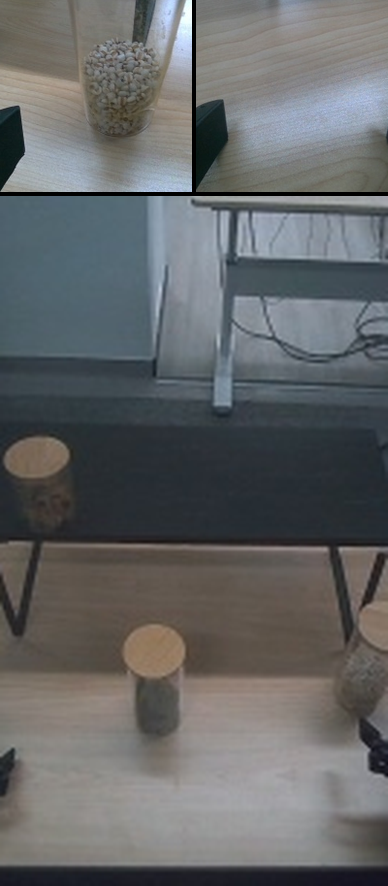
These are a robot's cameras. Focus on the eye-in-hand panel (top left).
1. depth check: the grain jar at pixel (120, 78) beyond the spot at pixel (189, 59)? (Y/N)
N
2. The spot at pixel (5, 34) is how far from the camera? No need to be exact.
Approx. 29 cm
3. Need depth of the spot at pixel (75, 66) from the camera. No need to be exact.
Approx. 24 cm
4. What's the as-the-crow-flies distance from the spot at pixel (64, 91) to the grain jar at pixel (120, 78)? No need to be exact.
Approx. 9 cm
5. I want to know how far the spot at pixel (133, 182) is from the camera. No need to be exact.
Approx. 15 cm
